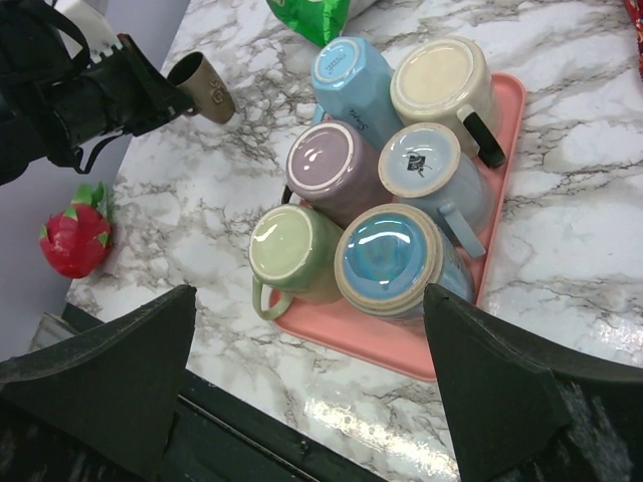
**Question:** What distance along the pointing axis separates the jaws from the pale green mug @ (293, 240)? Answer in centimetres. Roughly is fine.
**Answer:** about 15 centimetres

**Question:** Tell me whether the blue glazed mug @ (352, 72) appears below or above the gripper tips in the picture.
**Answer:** above

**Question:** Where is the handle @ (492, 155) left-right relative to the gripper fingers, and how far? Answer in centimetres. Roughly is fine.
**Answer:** right 15 centimetres

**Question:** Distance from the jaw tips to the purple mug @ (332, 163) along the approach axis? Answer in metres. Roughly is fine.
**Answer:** about 0.21 metres

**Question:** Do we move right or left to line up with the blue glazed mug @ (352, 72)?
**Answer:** right

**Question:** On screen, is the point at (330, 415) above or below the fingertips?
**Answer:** below

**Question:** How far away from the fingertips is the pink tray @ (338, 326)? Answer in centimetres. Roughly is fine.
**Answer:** about 27 centimetres

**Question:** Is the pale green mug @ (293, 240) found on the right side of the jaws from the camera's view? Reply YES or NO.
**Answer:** NO

